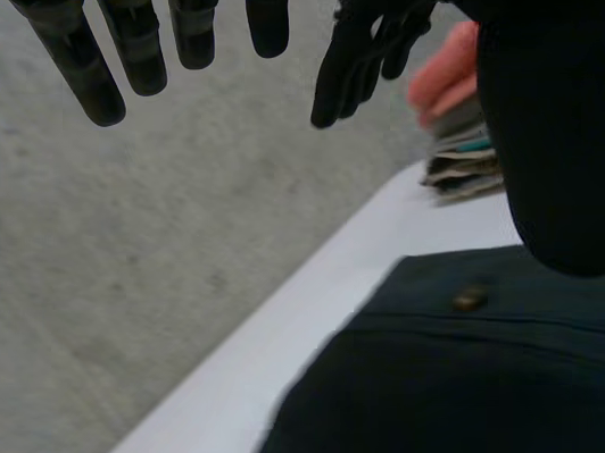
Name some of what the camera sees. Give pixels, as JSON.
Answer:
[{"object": "cloth", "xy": [485, 404]}]

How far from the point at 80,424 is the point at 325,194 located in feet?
1.617

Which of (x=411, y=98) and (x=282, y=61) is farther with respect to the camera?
(x=282, y=61)

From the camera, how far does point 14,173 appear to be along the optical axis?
0.516m

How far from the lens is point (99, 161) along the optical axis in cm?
57.3

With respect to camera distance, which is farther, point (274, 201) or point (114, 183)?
point (274, 201)

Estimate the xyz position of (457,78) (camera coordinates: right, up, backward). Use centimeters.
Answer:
(16.9, 16.1, -49.2)

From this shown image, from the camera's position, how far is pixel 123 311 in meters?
0.558

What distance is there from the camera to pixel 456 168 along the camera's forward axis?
1.721ft

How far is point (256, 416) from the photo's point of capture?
385 millimetres

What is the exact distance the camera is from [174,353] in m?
0.584

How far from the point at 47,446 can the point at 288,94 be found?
2.006 feet

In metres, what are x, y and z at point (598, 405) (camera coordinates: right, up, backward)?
(0.134, -0.081, -0.207)

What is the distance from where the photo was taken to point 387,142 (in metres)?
0.883

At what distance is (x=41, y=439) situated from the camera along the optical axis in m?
0.485

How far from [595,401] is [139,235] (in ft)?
1.705

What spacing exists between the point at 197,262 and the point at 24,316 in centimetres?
22.0

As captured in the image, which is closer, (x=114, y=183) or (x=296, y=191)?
(x=114, y=183)
